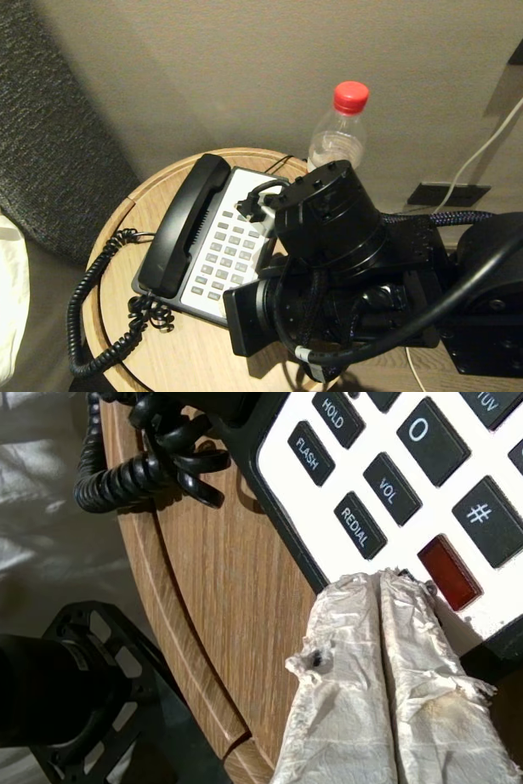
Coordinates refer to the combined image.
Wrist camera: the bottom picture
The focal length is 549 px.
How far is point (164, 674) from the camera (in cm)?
45.1
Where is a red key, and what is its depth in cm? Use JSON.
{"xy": [450, 571], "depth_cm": 11.6}
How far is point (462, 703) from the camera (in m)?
0.086
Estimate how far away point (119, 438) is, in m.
0.232
